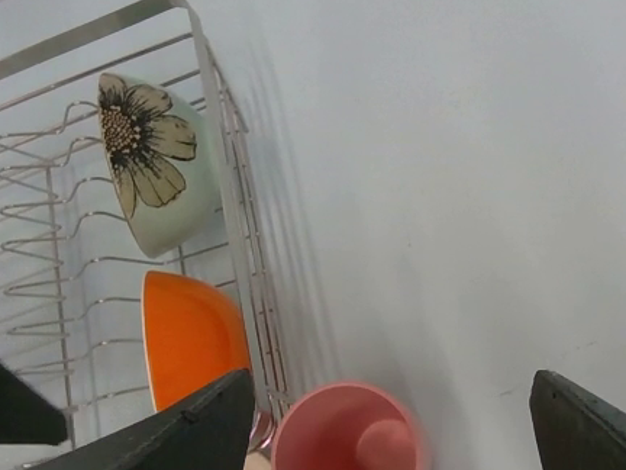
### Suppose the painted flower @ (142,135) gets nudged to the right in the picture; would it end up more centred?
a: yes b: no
a

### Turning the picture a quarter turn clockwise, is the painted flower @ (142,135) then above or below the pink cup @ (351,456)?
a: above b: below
a

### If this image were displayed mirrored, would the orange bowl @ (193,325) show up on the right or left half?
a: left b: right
b

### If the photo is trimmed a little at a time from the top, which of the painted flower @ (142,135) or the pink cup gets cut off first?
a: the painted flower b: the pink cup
a

